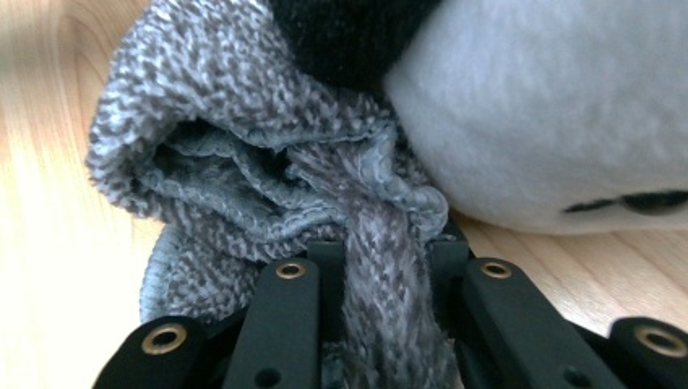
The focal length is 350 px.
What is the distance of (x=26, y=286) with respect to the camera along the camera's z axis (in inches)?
5.33

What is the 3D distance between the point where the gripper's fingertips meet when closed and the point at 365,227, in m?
0.036

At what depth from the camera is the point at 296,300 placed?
0.064 meters

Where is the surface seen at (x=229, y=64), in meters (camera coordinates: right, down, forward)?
(-0.023, -0.026, 0.070)

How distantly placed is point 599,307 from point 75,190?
19.7cm

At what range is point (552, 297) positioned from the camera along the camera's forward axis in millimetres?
103

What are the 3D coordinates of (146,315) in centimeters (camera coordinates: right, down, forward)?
(-5.0, 3.1, 8.9)

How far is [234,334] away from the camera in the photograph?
0.220ft

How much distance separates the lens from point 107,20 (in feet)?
0.637

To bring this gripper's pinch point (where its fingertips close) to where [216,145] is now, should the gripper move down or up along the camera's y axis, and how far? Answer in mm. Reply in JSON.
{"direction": "up", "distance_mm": 18}

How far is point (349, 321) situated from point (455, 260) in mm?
27

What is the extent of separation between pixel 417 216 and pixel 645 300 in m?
0.073

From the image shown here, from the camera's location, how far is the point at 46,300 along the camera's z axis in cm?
13.1

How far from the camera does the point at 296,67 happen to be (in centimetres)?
7.3

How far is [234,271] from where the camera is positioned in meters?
0.089

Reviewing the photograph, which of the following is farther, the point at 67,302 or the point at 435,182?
the point at 67,302

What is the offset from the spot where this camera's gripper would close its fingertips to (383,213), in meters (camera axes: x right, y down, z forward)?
(0.000, -0.002, -0.035)

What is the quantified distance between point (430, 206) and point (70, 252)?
14.1 centimetres

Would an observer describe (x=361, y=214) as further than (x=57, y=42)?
No

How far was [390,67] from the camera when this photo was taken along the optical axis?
87mm

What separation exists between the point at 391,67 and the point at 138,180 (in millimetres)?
65

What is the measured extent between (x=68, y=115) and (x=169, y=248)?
128 millimetres

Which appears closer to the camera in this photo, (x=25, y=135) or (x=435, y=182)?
(x=435, y=182)

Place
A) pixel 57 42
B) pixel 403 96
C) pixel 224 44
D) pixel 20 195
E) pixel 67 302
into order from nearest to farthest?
pixel 224 44 → pixel 403 96 → pixel 67 302 → pixel 20 195 → pixel 57 42

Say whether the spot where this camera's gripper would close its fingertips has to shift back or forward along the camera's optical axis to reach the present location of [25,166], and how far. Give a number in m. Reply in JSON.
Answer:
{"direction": "forward", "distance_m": 0.049}

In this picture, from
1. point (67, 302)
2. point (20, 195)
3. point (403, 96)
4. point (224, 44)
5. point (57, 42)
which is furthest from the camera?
point (57, 42)

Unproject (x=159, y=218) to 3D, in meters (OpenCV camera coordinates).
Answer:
(-0.042, 0.005, 0.081)
